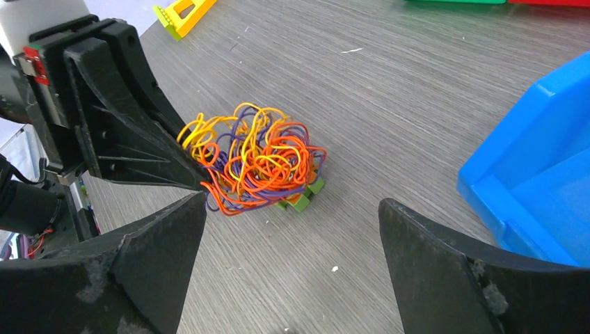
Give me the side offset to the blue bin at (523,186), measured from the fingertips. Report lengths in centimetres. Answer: 16.8 centimetres right
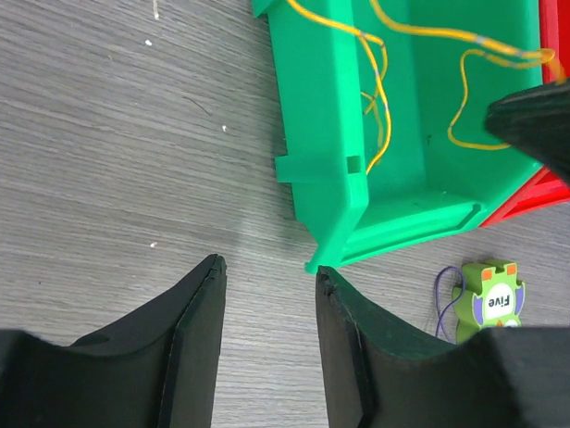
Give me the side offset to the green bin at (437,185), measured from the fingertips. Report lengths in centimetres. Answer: 10.9 centimetres right
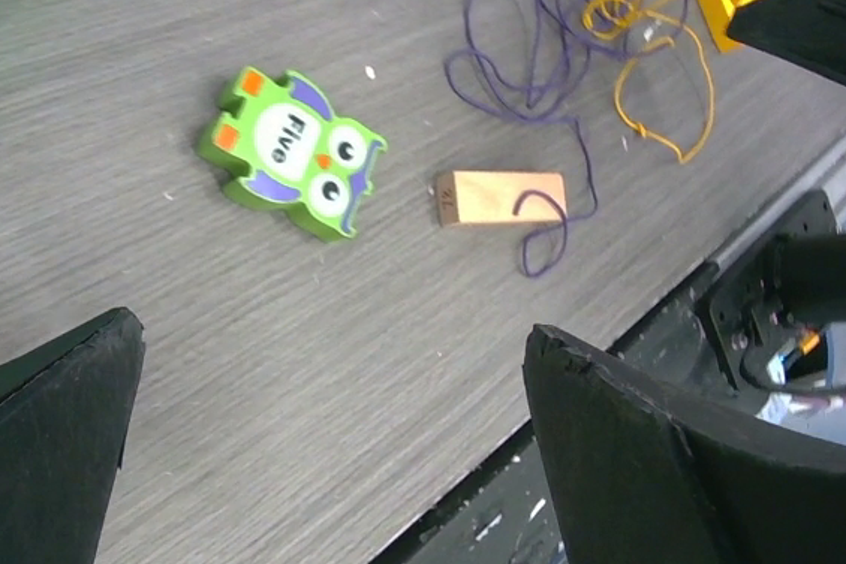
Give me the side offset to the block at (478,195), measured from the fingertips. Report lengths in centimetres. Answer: 6.7 centimetres right
